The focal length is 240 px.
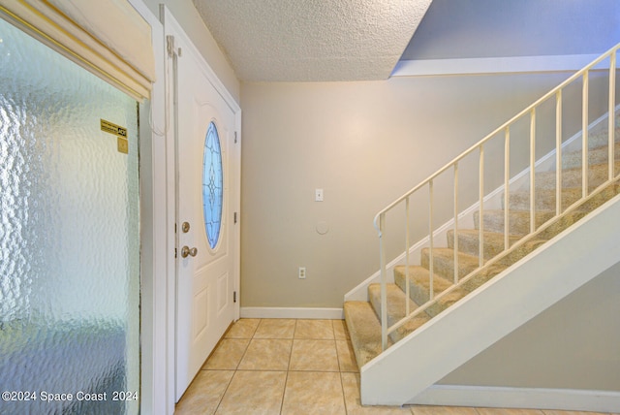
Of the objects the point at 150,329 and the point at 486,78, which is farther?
the point at 486,78

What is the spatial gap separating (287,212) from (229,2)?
1590mm

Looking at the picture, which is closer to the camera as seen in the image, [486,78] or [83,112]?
[83,112]

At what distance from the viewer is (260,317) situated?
2.33 m

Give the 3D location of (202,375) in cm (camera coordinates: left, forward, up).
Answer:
(69, 156, -109)

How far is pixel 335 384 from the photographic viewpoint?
4.91ft

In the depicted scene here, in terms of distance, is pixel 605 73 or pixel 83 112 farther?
pixel 605 73

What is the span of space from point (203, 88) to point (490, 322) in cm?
215

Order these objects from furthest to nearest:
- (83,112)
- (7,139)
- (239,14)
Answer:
1. (239,14)
2. (83,112)
3. (7,139)

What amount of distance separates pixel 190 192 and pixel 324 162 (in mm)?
1297

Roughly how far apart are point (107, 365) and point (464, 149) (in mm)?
2880

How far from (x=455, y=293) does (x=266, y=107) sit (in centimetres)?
216

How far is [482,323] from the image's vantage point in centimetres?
123

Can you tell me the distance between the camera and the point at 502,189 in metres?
2.28

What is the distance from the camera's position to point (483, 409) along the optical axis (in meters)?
1.35

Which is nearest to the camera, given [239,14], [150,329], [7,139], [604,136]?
[7,139]

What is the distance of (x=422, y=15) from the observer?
60.5 inches

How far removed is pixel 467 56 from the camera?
2328 millimetres

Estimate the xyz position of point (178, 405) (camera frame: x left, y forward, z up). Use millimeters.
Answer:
(728, 1333, -1099)

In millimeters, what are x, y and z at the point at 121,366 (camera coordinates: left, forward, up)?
(812, 1035, -682)

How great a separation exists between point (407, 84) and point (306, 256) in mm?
1908

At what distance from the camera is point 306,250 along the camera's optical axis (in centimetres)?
235

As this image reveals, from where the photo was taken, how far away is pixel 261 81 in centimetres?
231
